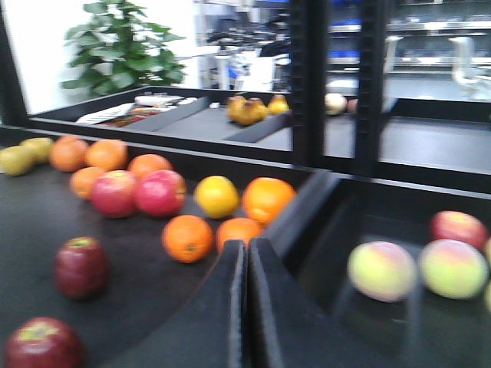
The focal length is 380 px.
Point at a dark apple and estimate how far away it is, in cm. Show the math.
Pixel: (82, 270)
Edges: (82, 237), (82, 298)
Size in the image = 298 - 237 = 61 px
Physical size: about 8.1 cm
Depth = focal length * physical size / size in the image = 380 * 8.1 / 61 = 50.5 cm
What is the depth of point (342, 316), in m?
0.491
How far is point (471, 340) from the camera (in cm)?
44.8
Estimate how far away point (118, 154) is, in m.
0.948
